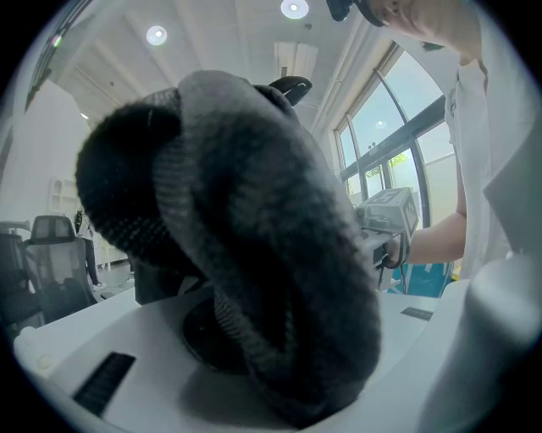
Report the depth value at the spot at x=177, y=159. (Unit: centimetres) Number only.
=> 10.4
